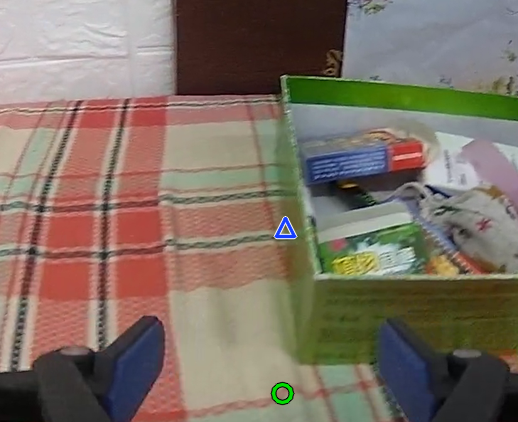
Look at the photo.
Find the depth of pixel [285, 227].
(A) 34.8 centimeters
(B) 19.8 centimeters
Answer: A
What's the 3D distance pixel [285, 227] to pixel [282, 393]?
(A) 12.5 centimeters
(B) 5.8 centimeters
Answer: A
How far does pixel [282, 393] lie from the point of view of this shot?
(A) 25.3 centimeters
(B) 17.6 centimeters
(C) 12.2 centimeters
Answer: A
